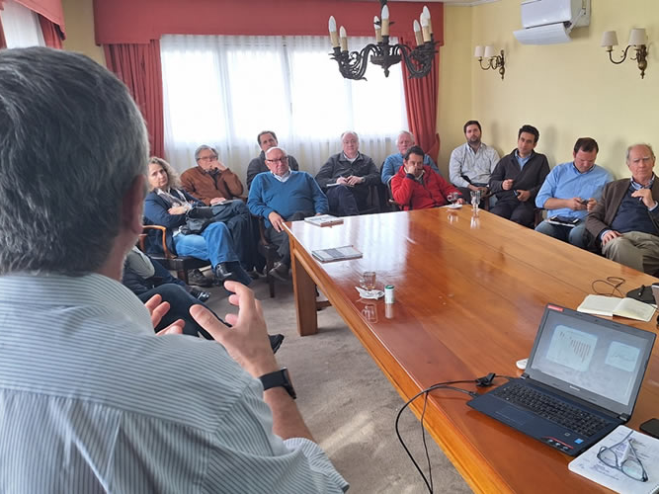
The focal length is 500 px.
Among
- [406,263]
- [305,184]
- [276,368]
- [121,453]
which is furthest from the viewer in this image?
[305,184]

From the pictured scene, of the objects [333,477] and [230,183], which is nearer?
[333,477]

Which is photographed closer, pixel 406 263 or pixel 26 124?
pixel 26 124

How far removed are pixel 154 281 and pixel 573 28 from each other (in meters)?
4.03

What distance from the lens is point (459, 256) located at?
238 cm

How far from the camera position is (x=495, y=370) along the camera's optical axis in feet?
4.48

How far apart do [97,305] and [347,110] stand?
5182mm

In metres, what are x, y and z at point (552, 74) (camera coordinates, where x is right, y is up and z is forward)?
(2.08, 1.61, 4.71)

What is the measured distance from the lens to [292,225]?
322 cm

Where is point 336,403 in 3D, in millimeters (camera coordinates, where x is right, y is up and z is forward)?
(32, -746, 2382)

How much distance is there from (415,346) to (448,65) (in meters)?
5.02

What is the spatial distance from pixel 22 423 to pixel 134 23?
5031mm

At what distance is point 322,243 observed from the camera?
8.91ft

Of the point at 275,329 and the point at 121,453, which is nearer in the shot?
the point at 121,453

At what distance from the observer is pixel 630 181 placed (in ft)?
11.3

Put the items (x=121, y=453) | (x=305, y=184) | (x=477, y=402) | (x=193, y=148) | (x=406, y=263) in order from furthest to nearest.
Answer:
(x=193, y=148) → (x=305, y=184) → (x=406, y=263) → (x=477, y=402) → (x=121, y=453)

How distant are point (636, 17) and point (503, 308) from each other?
3313 millimetres

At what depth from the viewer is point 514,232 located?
2.78 metres

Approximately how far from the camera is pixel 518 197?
14.9 feet

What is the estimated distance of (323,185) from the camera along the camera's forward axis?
5.07 meters

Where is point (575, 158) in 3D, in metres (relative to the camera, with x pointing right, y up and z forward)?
(1.97, 0.71, 4.04)

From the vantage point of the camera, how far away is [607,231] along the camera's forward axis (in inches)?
131

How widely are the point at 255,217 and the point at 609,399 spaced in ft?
11.1
